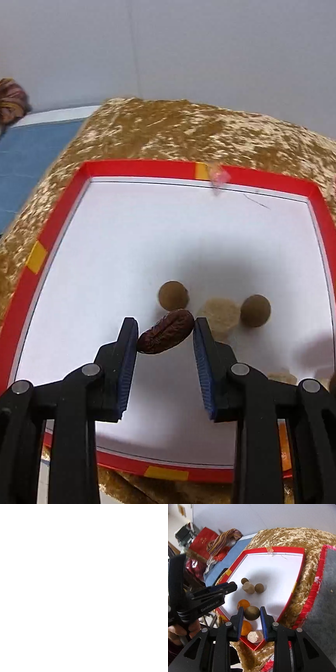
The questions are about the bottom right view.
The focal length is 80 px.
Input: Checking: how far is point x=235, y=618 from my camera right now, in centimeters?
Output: 9.1 cm
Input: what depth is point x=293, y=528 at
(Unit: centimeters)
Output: 24.8 cm
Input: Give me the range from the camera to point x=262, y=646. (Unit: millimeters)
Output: 121 mm
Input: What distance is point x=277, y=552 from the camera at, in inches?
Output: 9.5 in
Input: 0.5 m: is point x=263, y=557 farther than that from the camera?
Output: no
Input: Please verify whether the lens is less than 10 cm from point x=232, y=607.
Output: no
